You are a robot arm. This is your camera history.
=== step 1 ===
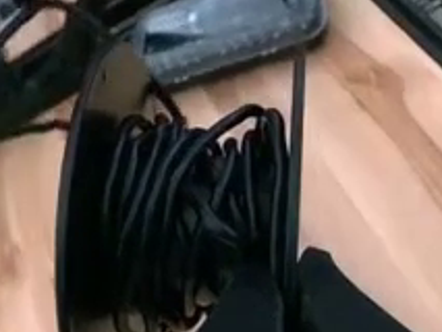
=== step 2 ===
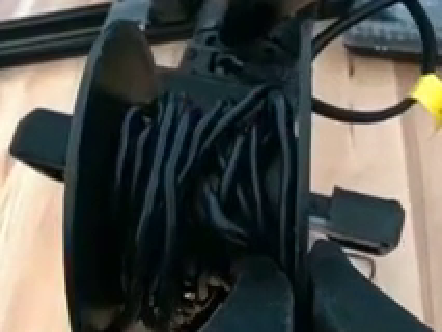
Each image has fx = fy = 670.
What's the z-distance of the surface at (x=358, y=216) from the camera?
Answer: 29.0 cm
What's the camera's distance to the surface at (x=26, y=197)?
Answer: 61.1 cm
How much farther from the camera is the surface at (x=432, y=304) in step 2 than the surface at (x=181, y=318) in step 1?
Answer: 31.7 cm
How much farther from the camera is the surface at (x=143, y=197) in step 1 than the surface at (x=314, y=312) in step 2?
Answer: 3.3 cm
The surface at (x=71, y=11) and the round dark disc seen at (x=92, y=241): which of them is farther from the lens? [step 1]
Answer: The surface at (x=71, y=11)
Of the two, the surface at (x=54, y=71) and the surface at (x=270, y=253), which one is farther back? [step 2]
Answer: The surface at (x=54, y=71)
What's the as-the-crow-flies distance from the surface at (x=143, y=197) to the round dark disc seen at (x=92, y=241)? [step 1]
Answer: 1.2 cm
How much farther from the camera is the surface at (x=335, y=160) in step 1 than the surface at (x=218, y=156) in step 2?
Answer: 30.6 cm
